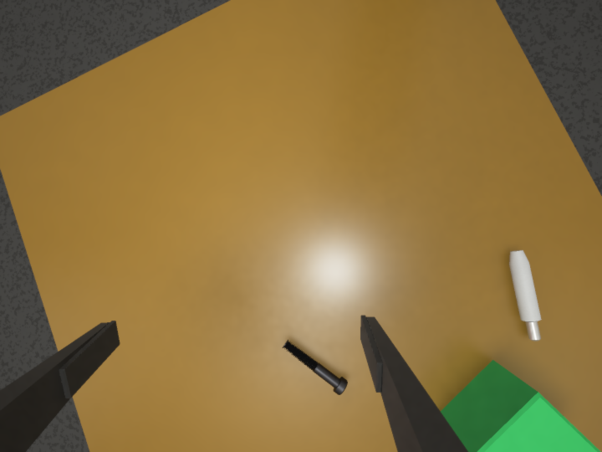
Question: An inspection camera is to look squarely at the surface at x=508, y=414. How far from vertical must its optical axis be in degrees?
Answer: roughly 89°

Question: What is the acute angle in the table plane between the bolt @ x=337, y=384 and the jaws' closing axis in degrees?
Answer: roughly 36°

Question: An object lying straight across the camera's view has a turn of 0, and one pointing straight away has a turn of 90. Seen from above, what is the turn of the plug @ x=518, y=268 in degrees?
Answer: roughly 81°

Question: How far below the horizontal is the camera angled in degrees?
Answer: roughly 82°

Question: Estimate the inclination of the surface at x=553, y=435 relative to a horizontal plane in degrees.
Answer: roughly 0°

